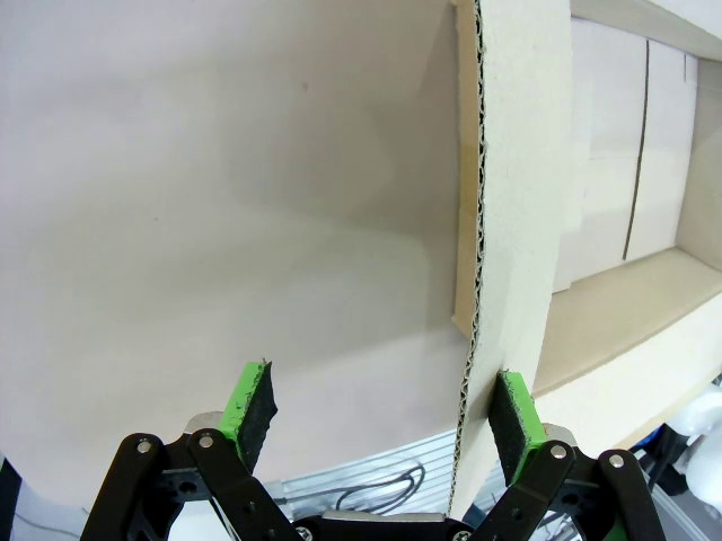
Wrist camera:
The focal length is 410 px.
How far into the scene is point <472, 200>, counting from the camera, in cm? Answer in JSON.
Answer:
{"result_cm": 27.8}
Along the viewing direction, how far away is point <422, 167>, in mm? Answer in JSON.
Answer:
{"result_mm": 267}
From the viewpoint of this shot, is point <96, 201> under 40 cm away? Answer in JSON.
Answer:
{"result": true}
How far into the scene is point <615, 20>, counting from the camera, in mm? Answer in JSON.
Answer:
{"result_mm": 236}
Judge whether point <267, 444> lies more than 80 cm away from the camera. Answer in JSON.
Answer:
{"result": false}
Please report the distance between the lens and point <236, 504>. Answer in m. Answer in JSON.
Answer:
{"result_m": 0.081}
